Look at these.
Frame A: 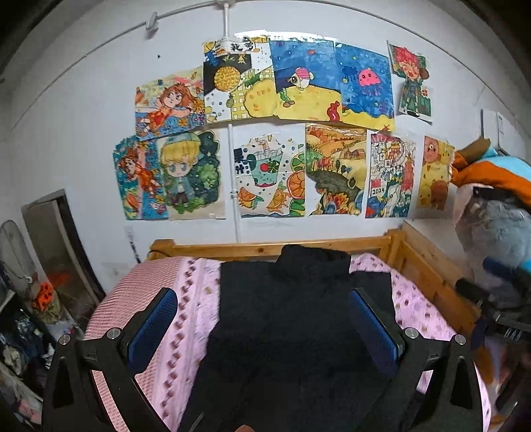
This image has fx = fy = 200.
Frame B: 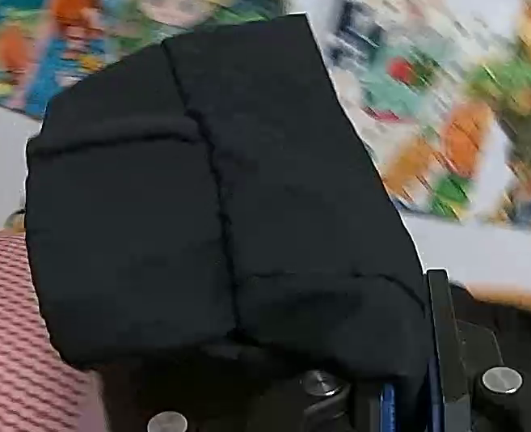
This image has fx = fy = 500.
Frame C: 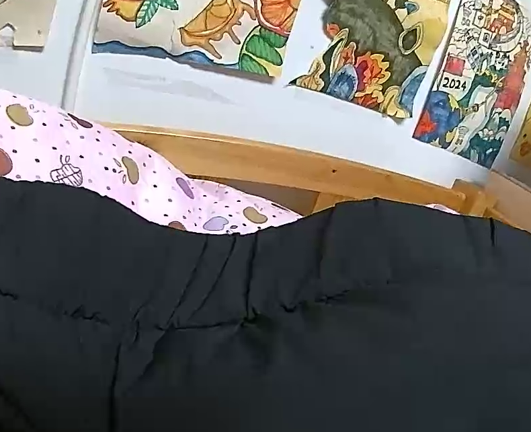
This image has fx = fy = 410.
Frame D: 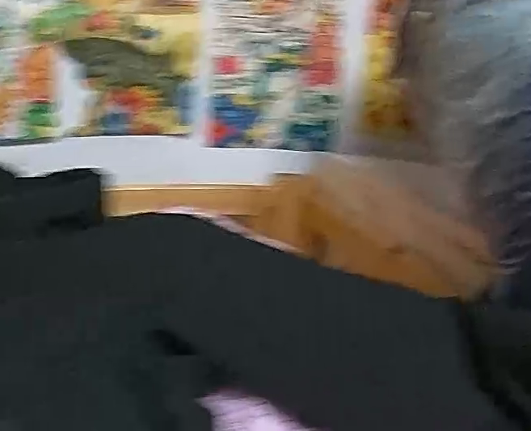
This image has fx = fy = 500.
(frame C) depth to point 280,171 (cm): 56
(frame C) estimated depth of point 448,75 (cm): 67
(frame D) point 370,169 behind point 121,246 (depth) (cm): 24
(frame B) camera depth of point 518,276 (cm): 73
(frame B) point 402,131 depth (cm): 67
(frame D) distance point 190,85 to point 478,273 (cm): 62
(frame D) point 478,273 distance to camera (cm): 51
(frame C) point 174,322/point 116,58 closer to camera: point 174,322
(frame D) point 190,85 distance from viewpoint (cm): 90
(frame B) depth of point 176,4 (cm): 63
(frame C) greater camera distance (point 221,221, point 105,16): point 105,16
